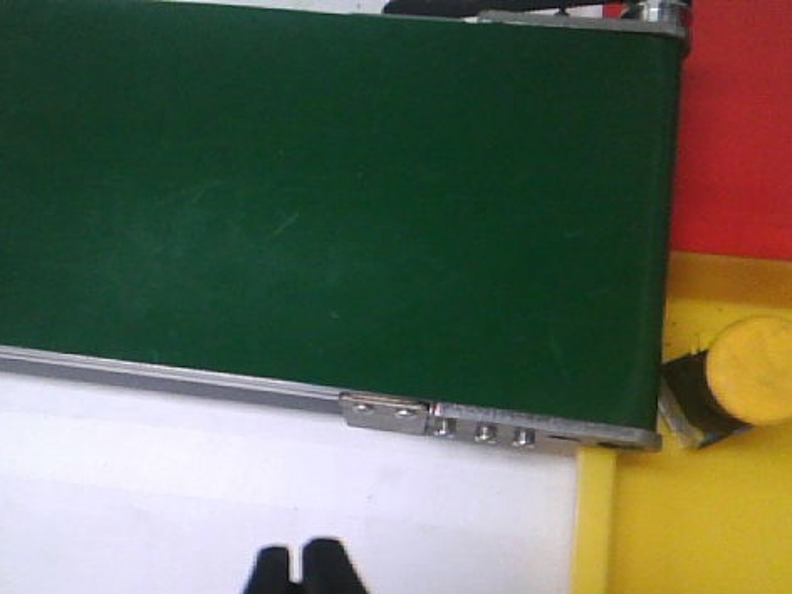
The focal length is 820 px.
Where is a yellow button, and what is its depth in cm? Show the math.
Pixel: (765, 369)
Edges: (766, 316), (766, 423)
Apparent span = 423 - 316 = 107 px
Physical span ≈ 3.6 cm
Depth = focal length × physical span / apparent span = 820 × 3.6 / 107 = 27.6 cm
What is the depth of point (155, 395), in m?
0.379
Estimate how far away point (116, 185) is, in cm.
32.2
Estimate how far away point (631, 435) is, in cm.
28.6
